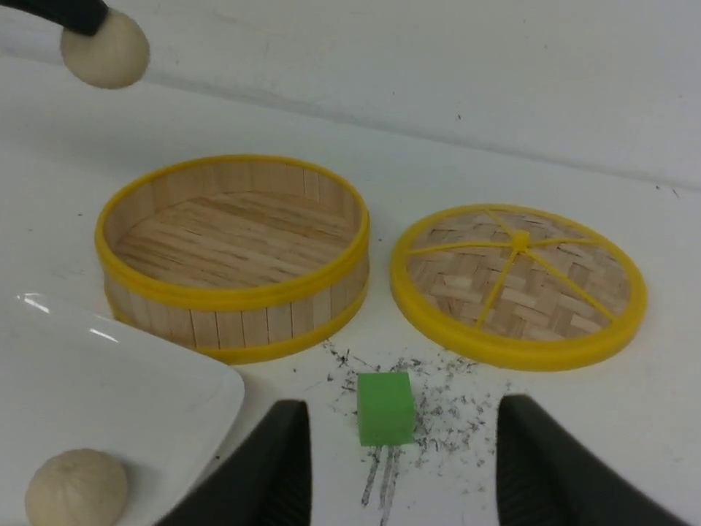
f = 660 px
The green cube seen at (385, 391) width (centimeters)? 3.7 centimeters
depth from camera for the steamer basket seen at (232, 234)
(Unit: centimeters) 60.0 centimeters
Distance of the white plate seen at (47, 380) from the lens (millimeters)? 477 millimeters
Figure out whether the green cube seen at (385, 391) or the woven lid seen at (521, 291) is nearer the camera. the green cube
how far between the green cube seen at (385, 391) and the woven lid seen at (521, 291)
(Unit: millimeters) 164 millimeters
